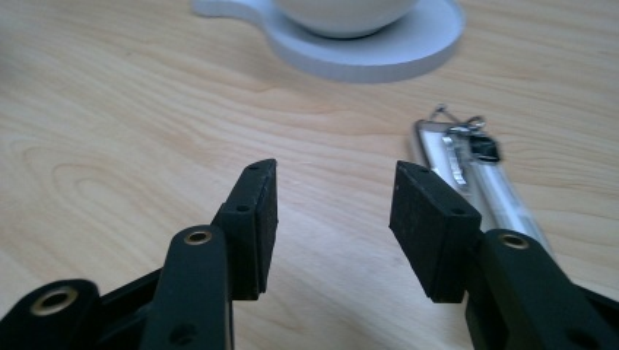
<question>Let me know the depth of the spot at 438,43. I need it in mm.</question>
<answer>240 mm.</answer>
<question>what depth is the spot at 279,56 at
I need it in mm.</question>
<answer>253 mm.</answer>
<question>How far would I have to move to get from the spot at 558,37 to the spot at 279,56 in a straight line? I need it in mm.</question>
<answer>236 mm.</answer>
